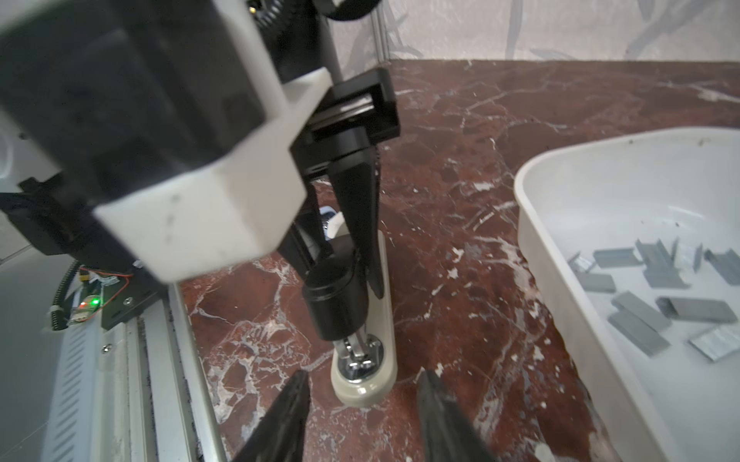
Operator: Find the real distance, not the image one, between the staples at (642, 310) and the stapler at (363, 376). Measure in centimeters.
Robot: 19.2 cm
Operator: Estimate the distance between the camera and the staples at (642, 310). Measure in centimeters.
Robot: 17.4 cm
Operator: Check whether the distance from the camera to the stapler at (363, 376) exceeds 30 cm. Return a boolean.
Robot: false
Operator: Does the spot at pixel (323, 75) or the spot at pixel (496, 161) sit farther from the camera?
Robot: the spot at pixel (496, 161)
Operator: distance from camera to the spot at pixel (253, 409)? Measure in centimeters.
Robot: 20.3 cm
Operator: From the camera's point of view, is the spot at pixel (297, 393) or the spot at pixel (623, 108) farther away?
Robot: the spot at pixel (623, 108)
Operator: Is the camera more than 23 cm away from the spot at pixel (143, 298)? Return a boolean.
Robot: true
